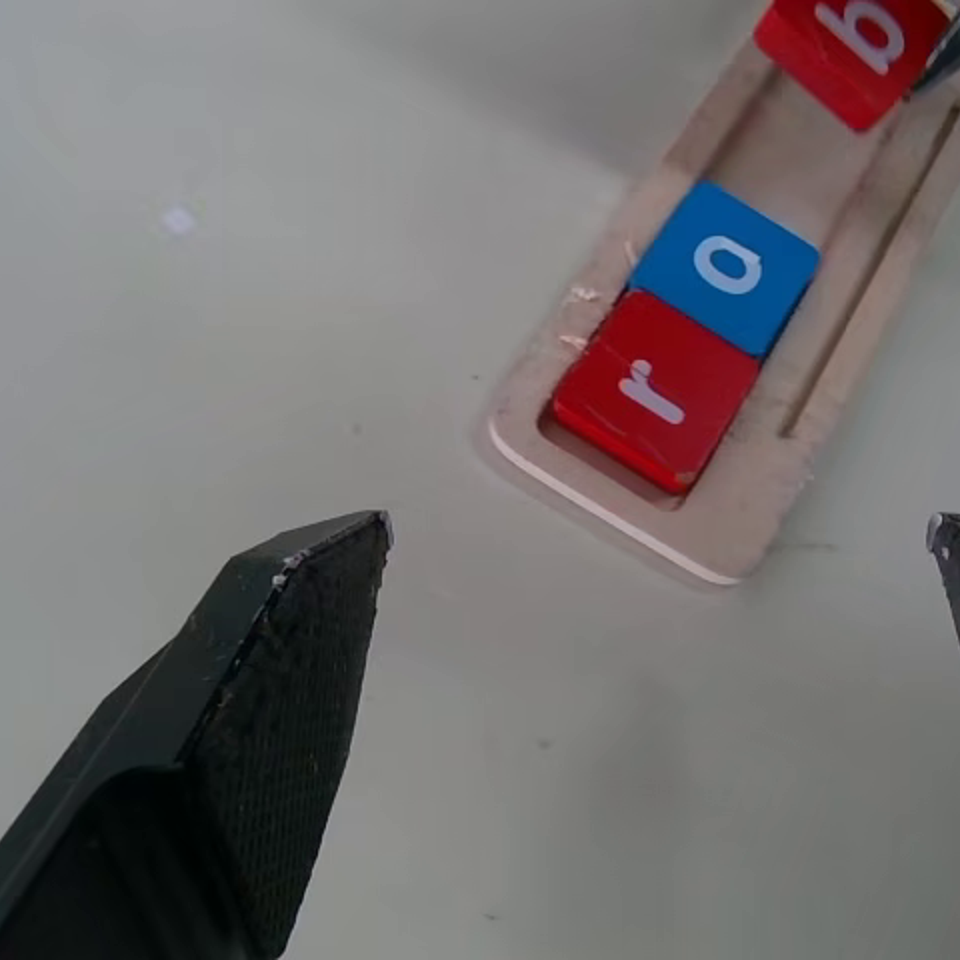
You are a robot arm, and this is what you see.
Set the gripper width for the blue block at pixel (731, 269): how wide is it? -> 3.1 centimetres
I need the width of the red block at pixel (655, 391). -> 3.1 centimetres
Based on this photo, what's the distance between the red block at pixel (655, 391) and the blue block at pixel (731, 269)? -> 3.3 centimetres
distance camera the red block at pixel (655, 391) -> 15.1 centimetres
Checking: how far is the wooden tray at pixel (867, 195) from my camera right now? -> 17.6 centimetres
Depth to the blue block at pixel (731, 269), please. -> 16.1 centimetres
